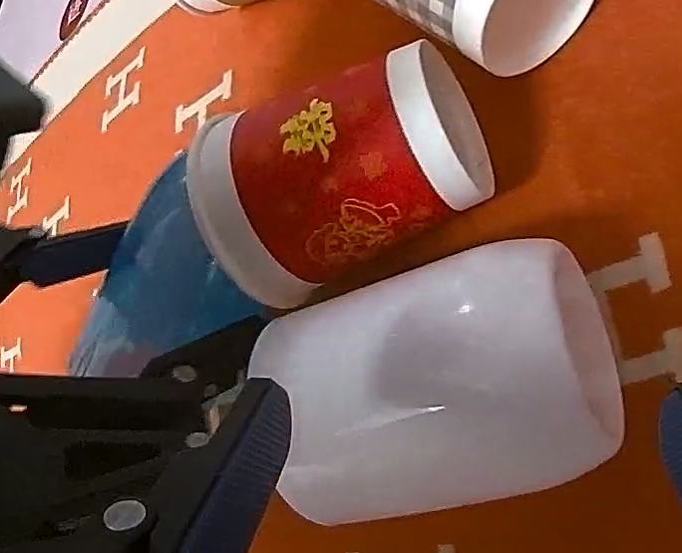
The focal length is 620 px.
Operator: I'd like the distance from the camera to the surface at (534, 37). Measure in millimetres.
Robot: 178 mm.
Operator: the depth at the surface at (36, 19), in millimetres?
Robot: 569 mm.
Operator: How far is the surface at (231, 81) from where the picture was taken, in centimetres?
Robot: 30.0 cm.
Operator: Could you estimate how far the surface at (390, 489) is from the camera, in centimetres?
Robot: 15.5 cm.
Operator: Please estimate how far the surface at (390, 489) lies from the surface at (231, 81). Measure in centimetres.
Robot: 22.3 cm.
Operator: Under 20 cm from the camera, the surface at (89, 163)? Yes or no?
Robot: No.
